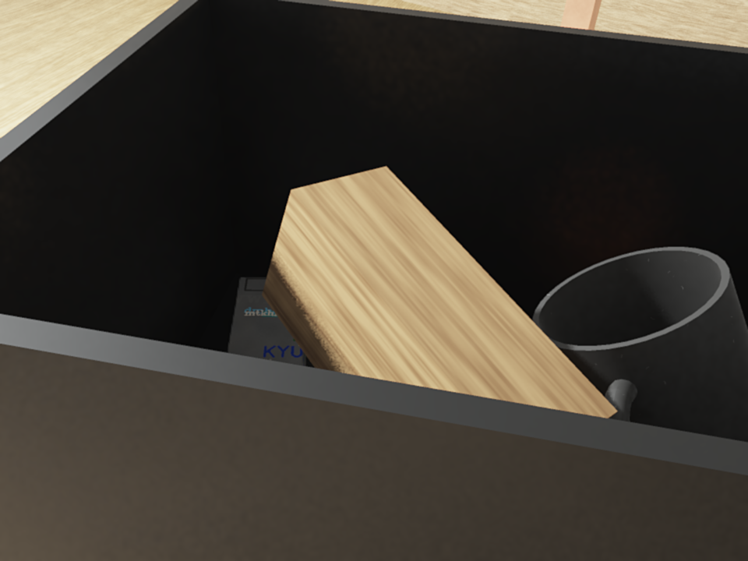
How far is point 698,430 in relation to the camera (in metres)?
0.267

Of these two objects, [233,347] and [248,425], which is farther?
[233,347]

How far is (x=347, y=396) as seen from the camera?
170 millimetres

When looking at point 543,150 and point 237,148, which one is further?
point 237,148

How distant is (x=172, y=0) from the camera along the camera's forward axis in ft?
12.353

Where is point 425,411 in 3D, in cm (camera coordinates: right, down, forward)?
(1.3, 3.3, 16.8)

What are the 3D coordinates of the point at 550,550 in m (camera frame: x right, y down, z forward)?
(0.050, 0.077, 0.193)

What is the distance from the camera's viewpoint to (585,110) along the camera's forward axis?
408 millimetres

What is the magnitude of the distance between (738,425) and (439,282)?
0.133 m

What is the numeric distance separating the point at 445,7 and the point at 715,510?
4028 mm

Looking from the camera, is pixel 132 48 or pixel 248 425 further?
pixel 132 48

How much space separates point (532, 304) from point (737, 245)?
14.2cm

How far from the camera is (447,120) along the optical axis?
1.405ft

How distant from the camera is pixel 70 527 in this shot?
0.237m

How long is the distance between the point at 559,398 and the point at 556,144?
22.9cm

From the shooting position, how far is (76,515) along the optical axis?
23.1cm

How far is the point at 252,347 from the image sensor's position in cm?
42.7

